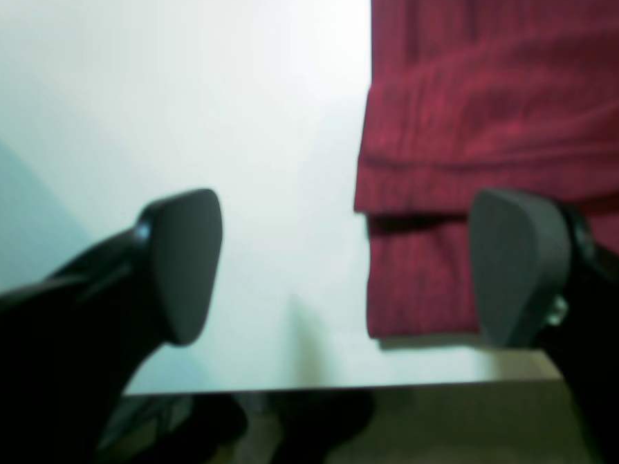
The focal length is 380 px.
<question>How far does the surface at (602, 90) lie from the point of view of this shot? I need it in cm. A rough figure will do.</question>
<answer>13 cm.</answer>
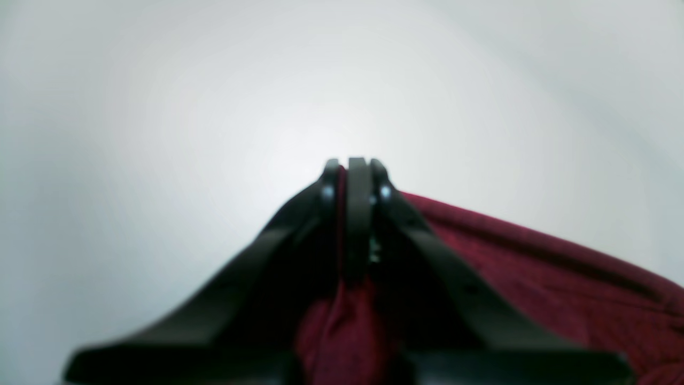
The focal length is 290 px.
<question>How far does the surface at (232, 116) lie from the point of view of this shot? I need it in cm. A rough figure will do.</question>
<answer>13 cm.</answer>
